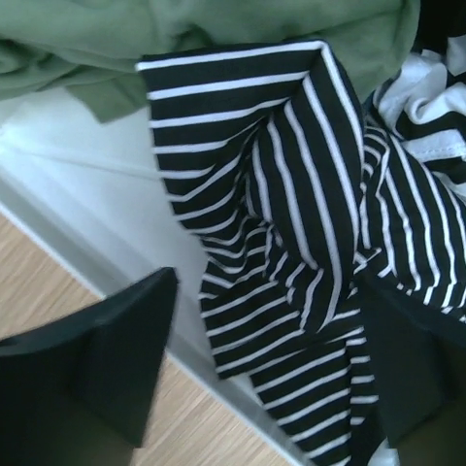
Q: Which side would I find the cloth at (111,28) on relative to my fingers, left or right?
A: Left
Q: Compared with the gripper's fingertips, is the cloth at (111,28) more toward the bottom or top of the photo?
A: Top
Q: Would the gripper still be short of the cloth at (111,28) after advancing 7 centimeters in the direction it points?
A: No
